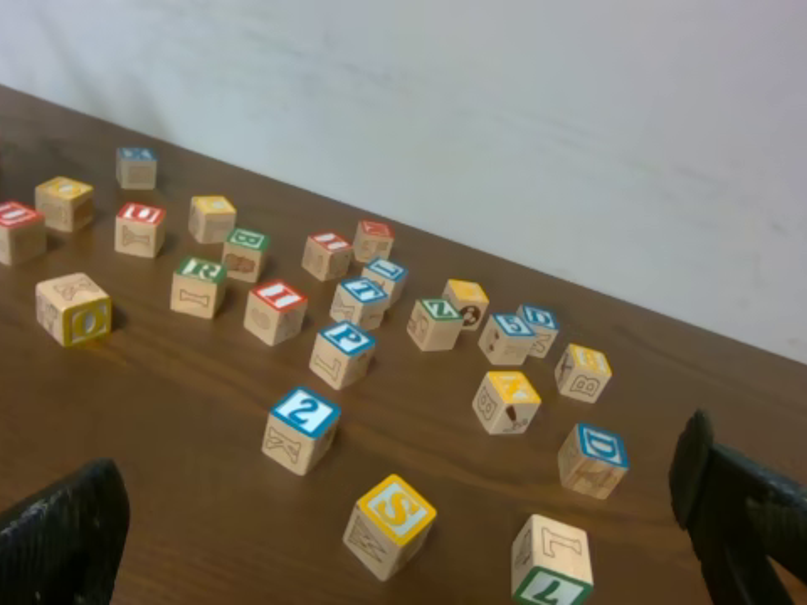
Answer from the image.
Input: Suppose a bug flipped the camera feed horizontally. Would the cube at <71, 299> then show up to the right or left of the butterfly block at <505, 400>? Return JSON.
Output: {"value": "right"}
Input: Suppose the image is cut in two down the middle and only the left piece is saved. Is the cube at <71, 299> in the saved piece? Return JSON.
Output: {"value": "yes"}
